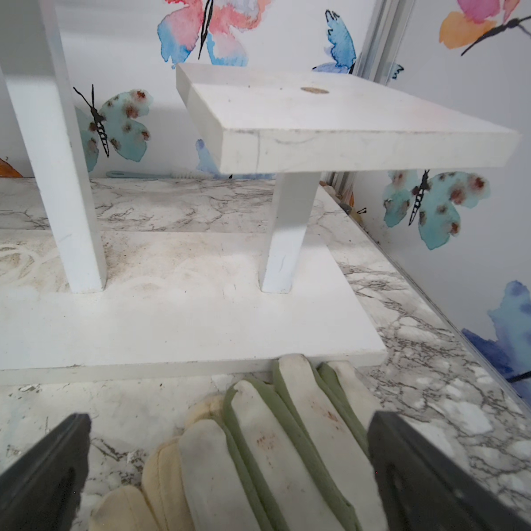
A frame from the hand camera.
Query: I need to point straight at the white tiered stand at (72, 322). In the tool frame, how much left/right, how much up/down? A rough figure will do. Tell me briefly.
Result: It's 11 cm to the left and 5 cm down.
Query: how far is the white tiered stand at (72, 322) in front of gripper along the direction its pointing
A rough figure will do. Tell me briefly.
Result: Estimated 12 cm.
